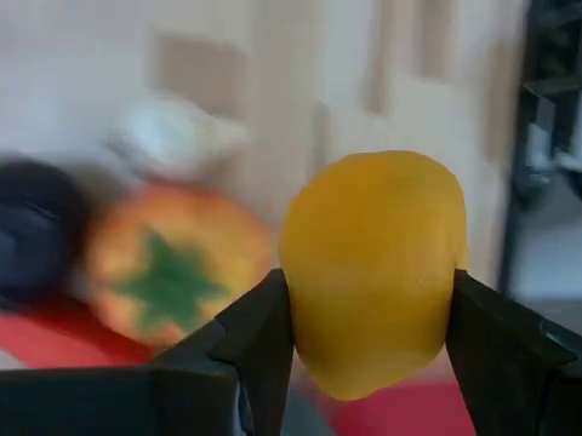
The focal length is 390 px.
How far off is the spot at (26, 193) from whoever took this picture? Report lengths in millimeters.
About 161 millimeters
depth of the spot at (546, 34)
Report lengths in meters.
About 0.232 meters
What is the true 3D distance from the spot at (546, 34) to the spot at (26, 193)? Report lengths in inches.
About 11.5 inches
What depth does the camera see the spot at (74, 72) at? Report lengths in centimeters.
About 20.8 centimeters
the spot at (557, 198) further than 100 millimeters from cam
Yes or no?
Yes
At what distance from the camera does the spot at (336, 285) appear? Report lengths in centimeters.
About 8.9 centimeters
